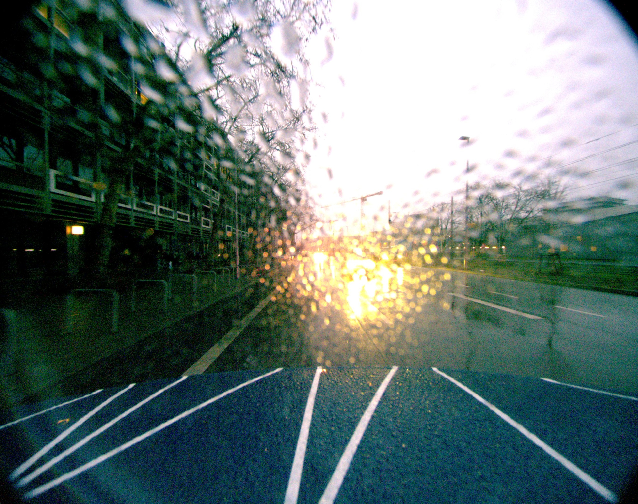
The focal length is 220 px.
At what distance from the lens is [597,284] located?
8.54m

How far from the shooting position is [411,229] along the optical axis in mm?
74894

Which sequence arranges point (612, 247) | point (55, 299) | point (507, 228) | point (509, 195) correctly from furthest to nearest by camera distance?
point (507, 228) > point (509, 195) > point (612, 247) > point (55, 299)

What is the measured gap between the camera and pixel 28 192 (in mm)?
9975

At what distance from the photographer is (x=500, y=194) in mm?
62109

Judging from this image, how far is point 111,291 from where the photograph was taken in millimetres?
8264

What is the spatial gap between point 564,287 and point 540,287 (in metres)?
0.72

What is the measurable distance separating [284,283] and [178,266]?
49.2 feet

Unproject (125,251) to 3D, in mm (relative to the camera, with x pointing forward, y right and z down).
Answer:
(20166, -17534, -269)

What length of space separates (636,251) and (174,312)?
5069cm

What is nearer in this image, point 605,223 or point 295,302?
point 295,302

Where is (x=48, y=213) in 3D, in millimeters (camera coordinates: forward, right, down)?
(10711, -13009, -1971)

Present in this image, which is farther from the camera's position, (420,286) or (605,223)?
(605,223)

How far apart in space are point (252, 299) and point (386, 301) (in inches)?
189

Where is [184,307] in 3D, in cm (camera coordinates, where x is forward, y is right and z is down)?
(714, -432, 169)

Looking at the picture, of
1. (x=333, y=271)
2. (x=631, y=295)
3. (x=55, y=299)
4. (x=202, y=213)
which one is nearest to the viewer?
(x=631, y=295)

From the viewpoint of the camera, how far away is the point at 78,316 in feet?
19.4

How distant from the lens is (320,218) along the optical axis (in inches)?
2322

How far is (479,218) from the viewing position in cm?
5214

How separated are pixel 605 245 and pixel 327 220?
4889cm

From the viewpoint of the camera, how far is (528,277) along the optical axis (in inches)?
426

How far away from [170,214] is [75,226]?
8.66 m

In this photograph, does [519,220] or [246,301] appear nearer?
[246,301]
